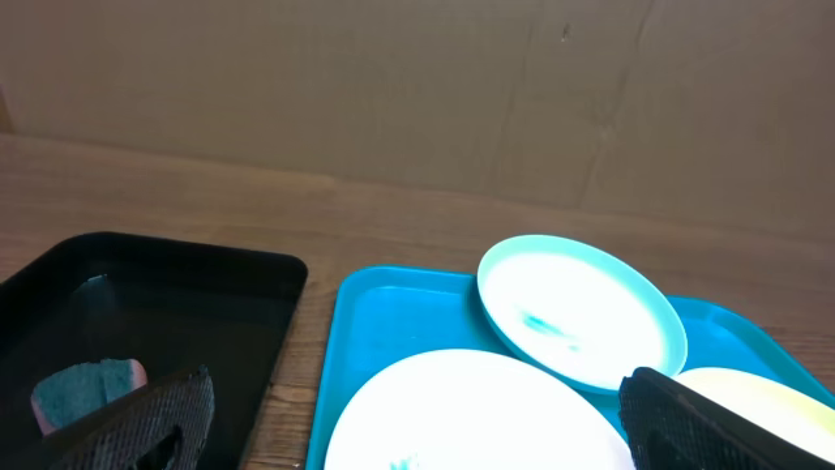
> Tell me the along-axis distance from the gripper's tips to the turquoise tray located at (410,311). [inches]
About 9.3 inches along the axis.
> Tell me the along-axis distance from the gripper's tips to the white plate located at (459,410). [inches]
About 5.4 inches along the axis.
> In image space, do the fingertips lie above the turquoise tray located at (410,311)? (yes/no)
No.
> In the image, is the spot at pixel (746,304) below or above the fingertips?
The spot at pixel (746,304) appears above the fingertips in the image.
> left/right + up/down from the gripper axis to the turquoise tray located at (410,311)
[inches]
It's 0.3 inches to the left and 5.9 inches down in the gripper's frame.
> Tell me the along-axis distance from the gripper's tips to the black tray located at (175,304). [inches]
About 8.0 inches along the axis.
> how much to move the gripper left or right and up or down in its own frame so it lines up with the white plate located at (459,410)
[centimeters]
The alignment correction needed for the white plate located at (459,410) in the gripper's frame is 2.9 centimeters to the right and 16.3 centimeters down.
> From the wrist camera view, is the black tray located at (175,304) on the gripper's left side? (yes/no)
Yes
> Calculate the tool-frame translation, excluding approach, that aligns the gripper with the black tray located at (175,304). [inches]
In the end effector's frame, pointing the fingers straight at the black tray located at (175,304) calls for a shift of 7.6 inches to the left and 4.8 inches down.
